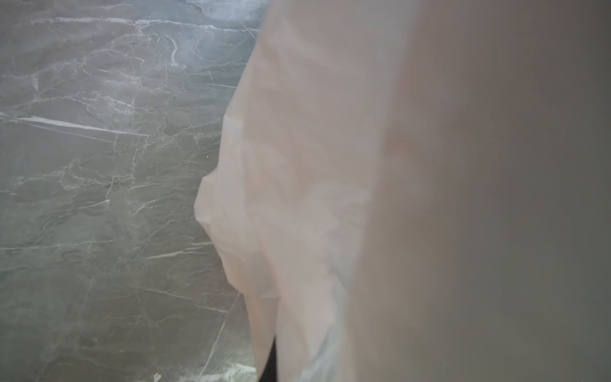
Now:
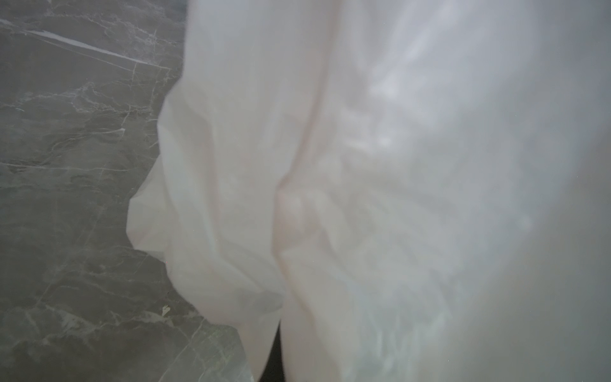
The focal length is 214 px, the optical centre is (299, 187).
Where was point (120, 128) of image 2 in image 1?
[105, 200]
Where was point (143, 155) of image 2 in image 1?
[128, 223]
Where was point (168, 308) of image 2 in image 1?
[159, 376]
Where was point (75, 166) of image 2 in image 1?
[65, 242]
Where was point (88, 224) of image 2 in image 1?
[79, 299]
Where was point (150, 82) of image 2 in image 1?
[131, 151]
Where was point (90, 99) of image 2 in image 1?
[76, 175]
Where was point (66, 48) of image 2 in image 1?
[53, 129]
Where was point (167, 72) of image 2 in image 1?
[146, 138]
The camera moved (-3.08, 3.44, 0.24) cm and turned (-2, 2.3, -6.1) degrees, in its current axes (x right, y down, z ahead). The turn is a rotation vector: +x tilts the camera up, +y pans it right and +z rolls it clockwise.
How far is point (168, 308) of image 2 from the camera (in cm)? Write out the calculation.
Match in image 1: (159, 376)
Lens distortion: small, but non-square pixels can throw off triangulation
Estimated depth ≈ 17.5 cm
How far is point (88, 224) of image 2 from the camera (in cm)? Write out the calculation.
Match in image 1: (79, 299)
Lens distortion: small, but non-square pixels can throw off triangulation
Estimated depth ≈ 18.0 cm
